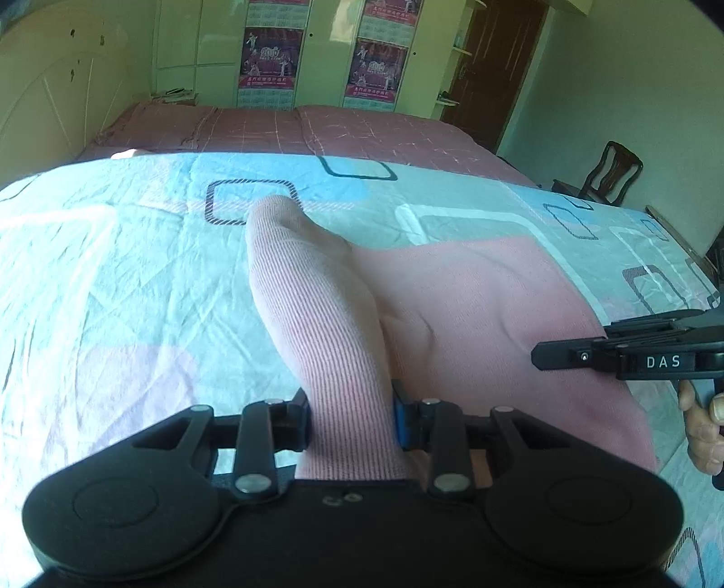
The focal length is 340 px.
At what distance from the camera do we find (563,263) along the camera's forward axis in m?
0.411

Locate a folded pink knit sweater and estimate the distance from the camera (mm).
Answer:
(453, 308), 212 mm

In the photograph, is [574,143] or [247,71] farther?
[574,143]

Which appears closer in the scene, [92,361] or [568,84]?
[92,361]

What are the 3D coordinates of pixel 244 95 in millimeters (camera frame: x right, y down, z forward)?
(-732, -1410, 1827)

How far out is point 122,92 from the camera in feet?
3.520

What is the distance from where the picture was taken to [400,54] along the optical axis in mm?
1865

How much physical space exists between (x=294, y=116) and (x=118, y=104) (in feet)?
2.951

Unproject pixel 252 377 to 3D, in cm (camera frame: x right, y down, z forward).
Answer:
(-6.3, 4.3, 19.9)

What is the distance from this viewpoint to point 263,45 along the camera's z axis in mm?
1601

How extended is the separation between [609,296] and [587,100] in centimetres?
291.1

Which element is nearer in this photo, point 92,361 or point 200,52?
point 92,361

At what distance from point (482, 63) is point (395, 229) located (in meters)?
3.144

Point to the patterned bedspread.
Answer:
(113, 281)

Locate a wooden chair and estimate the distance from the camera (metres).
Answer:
[607, 174], 1.977 metres

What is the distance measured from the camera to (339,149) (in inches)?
44.46

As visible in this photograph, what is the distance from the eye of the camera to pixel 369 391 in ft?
0.380

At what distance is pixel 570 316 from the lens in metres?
0.201

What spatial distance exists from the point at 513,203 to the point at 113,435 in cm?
59.8

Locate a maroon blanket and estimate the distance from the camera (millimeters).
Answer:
(294, 131), 1321 millimeters

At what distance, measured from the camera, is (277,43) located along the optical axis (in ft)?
5.321
